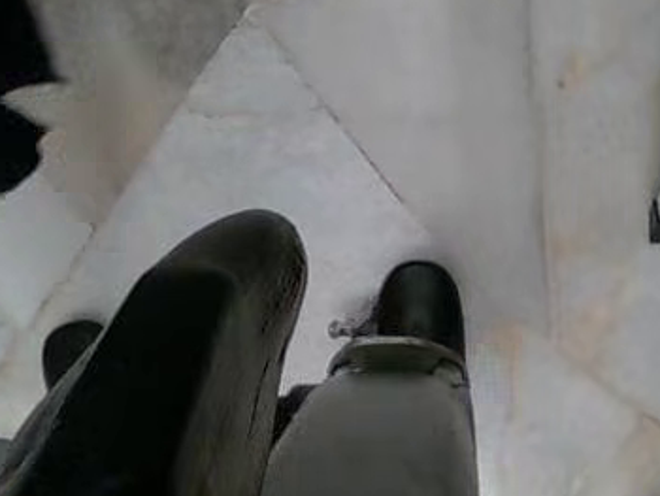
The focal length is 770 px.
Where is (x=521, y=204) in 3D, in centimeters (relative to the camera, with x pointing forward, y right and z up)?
(63.1, 16.1, 3.7)

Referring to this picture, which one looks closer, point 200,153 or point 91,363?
point 91,363

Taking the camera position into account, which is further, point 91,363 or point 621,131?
point 621,131

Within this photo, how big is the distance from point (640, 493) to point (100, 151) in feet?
1.783

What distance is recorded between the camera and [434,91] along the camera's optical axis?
0.633 meters

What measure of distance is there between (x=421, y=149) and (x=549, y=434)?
263 mm

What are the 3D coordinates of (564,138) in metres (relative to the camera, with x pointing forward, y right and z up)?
(0.620, 0.196, 0.091)

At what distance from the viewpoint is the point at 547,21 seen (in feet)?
2.009

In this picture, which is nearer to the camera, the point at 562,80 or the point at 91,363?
the point at 91,363

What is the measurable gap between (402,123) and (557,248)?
166mm

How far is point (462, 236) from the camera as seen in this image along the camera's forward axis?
641 millimetres

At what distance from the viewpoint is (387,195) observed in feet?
2.125

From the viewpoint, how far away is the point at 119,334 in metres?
0.070

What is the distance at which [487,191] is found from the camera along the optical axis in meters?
0.634

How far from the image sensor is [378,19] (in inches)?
25.01

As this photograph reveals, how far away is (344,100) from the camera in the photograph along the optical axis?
2.119ft

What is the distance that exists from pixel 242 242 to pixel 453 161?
1.858 feet

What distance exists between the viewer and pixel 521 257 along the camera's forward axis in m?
0.635

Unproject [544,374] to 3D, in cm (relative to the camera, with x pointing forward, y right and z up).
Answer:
(64.1, 18.1, -10.6)

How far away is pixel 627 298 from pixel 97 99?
0.485 meters

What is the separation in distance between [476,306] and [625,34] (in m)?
0.258
